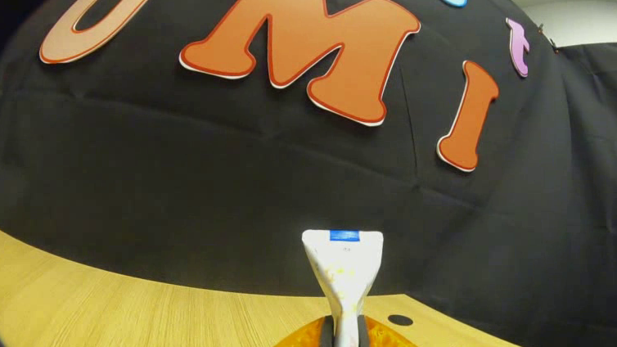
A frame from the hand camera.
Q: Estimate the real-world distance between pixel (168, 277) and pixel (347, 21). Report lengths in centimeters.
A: Best guess: 61 cm.
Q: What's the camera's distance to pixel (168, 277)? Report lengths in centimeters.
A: I'd estimate 39 cm.
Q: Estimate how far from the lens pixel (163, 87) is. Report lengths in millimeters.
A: Close to 343 mm.
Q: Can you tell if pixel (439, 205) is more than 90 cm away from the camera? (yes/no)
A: No
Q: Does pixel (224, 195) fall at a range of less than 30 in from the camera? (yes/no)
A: Yes
